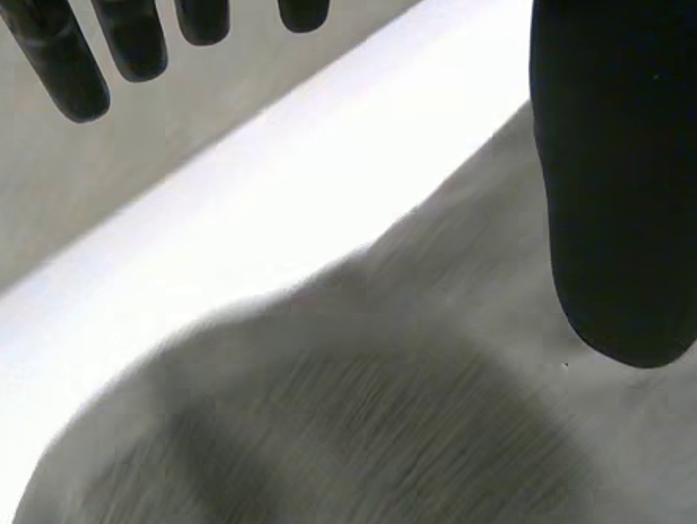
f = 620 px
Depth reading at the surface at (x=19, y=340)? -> 515mm
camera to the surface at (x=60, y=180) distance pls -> 629mm
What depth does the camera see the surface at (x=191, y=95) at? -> 659mm
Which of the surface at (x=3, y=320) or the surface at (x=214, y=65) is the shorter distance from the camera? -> The surface at (x=3, y=320)
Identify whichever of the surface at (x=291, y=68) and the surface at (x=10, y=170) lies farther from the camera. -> The surface at (x=291, y=68)
